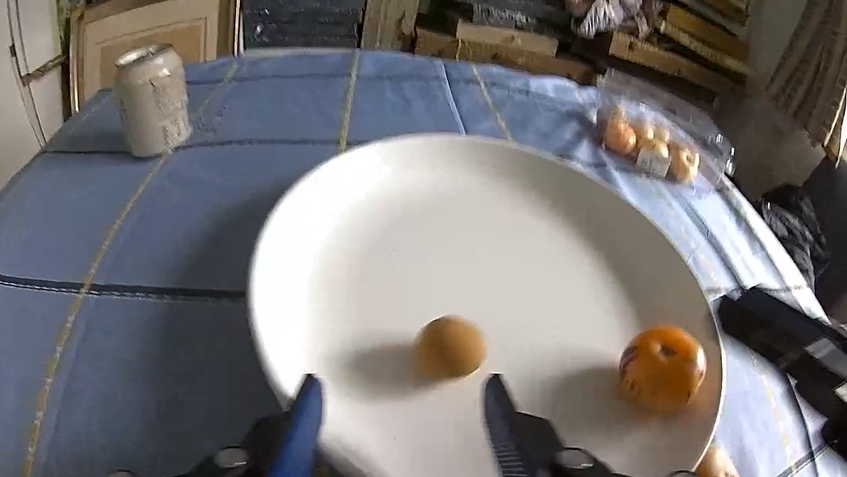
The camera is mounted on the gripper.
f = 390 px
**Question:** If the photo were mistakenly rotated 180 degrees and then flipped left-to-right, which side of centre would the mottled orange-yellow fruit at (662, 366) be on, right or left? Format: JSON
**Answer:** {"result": "right"}

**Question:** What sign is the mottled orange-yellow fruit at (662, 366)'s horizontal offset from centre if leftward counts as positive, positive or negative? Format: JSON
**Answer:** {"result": "negative"}

